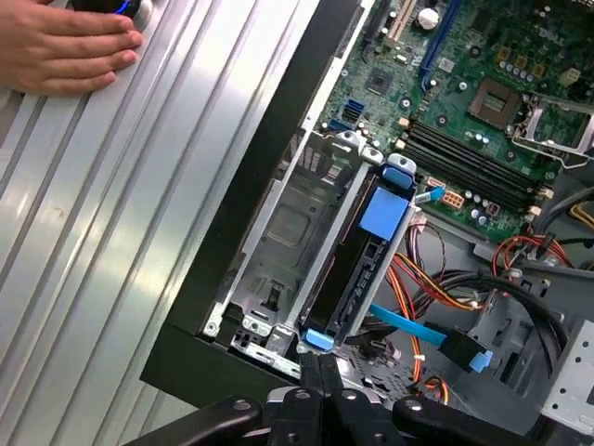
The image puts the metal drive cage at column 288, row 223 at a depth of 370 mm.
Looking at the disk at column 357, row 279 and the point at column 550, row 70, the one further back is the point at column 550, row 70.
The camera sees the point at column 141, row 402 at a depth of 376 mm.
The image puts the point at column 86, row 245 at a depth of 375 mm.
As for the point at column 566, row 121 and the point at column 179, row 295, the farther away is the point at column 566, row 121.
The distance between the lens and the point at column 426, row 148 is 351 mm.
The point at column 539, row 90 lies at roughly 355 mm from the camera.
